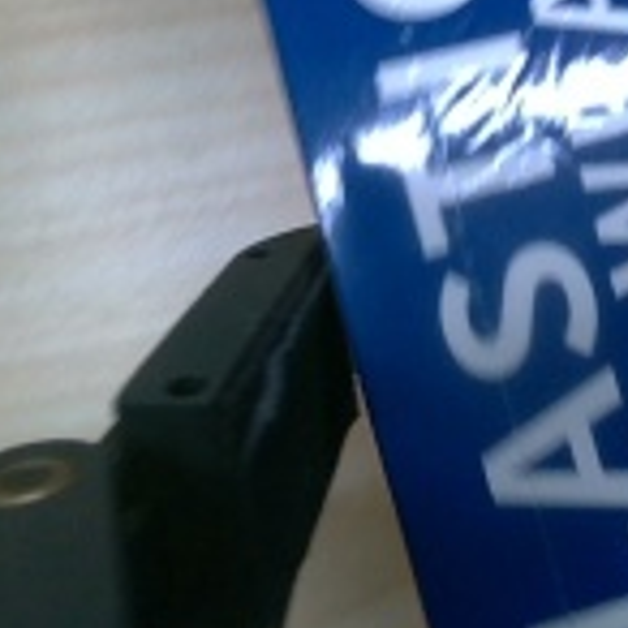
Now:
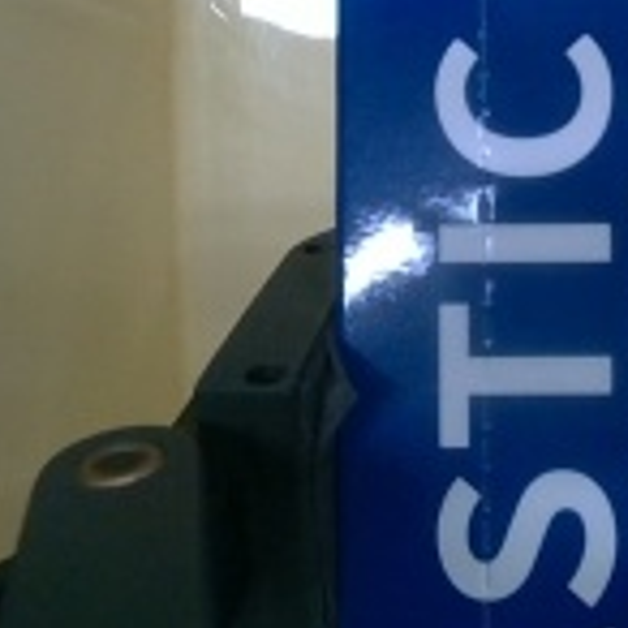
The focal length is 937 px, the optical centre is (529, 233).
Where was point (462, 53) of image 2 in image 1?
moved
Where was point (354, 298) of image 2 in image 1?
moved
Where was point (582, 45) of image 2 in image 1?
moved
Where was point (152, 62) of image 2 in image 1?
out of view
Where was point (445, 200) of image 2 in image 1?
moved
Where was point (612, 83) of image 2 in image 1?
moved
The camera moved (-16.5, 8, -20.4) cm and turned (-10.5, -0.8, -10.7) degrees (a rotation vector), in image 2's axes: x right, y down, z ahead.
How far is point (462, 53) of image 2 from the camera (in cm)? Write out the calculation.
In image 1: it moved, so can't triangulate
Depth by eye ≈ 8.3 cm
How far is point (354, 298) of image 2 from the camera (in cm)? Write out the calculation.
In image 1: it moved, so can't triangulate
Depth by eye ≈ 8.2 cm
